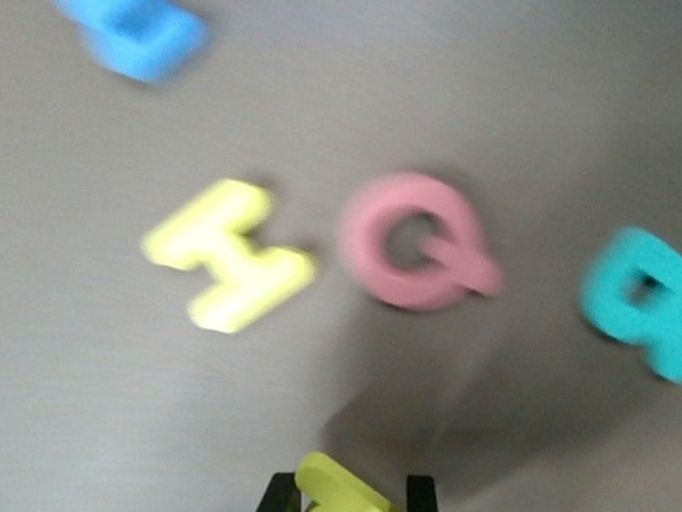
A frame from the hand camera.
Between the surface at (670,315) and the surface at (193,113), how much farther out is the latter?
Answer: approx. 0.02 m
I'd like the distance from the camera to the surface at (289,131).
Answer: approx. 0.16 m
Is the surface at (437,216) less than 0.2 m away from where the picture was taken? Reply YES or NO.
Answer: YES
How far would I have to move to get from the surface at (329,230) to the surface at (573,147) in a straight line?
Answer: approx. 0.06 m
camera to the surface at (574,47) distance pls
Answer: approx. 0.14 m
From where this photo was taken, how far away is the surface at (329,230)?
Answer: approx. 0.16 m
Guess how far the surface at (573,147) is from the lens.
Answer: approx. 0.15 m
